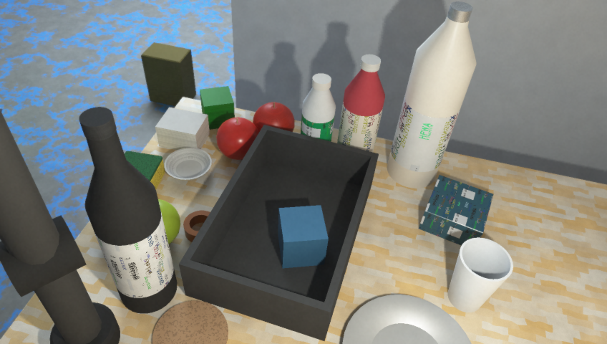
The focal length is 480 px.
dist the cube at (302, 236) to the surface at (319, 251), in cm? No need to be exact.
4 cm

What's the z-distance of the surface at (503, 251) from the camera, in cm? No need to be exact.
63 cm

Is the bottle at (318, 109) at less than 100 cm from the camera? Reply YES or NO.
YES

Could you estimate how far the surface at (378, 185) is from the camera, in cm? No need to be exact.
83 cm

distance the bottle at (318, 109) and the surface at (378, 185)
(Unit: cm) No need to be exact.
17 cm

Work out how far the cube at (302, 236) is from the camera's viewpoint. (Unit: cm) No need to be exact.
66 cm

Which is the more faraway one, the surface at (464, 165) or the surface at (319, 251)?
the surface at (464, 165)

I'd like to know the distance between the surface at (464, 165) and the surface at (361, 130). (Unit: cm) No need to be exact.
23 cm

